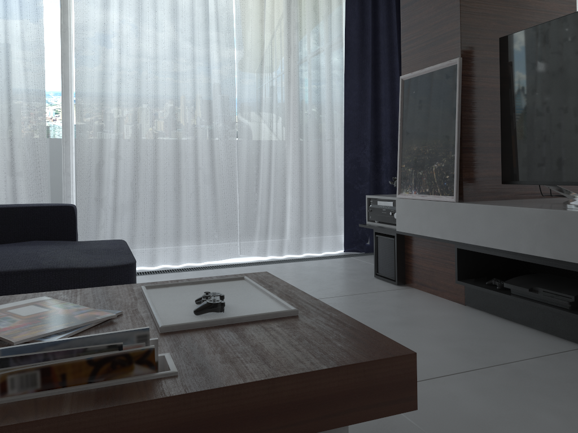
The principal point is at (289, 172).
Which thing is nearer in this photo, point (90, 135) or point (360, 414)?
point (360, 414)

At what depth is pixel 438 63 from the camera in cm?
257

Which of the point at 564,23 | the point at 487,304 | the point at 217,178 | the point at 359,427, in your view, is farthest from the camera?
the point at 217,178

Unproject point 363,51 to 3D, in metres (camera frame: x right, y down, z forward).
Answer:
(0.62, -1.00, 4.12)

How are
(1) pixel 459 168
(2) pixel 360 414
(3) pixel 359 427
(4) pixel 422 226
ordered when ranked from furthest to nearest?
1. (4) pixel 422 226
2. (1) pixel 459 168
3. (3) pixel 359 427
4. (2) pixel 360 414

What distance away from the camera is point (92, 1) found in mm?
3406

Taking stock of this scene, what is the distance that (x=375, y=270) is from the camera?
3077mm

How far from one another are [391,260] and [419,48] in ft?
3.99

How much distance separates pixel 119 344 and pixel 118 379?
0.17 feet

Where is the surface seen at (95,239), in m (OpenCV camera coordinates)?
(-1.30, 0.45, 3.36)

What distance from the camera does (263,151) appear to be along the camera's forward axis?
3853 millimetres

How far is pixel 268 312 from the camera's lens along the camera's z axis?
3.58ft

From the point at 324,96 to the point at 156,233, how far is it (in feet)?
5.58

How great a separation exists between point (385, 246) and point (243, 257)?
4.36 feet

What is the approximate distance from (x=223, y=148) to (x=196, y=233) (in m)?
0.65

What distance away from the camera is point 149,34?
3.54 metres

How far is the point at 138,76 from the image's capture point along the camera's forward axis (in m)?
3.44

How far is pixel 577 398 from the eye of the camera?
1.43 meters

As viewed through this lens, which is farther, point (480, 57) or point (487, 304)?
point (480, 57)

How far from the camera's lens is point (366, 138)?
410 centimetres

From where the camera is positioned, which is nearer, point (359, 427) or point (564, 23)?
point (359, 427)

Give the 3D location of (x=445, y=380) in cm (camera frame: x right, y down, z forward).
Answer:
(49, 65, 156)

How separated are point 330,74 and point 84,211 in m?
2.12
